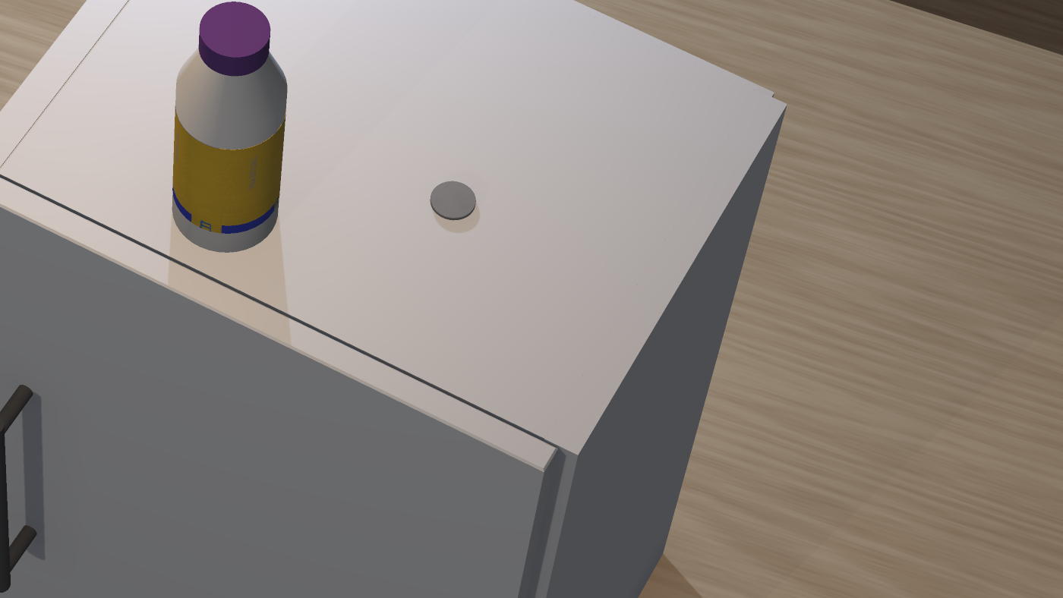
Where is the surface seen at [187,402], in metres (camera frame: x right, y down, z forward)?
(-0.160, 0.048, 1.592)

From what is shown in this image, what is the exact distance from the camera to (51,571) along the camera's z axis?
5.883 ft

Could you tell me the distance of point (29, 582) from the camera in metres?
1.816

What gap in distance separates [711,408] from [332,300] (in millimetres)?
543

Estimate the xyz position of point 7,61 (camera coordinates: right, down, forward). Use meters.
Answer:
(-0.325, -0.147, 2.119)

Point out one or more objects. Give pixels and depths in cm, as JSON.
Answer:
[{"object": "bottle", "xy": [229, 132], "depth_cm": 146.2}]

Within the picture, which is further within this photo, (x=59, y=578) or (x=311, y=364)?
(x=59, y=578)

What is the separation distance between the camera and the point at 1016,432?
2.044m

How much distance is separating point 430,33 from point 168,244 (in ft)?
0.573

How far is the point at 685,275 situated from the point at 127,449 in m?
0.295

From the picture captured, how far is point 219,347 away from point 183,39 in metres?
0.157

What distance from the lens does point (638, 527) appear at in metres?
1.811

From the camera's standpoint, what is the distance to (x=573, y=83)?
161.2cm

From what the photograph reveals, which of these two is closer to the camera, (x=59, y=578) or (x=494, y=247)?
(x=494, y=247)

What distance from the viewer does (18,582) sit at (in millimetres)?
1822

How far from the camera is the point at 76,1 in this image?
215.1 centimetres

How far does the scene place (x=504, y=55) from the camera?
161.6 cm

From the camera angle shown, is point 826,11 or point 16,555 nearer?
point 16,555
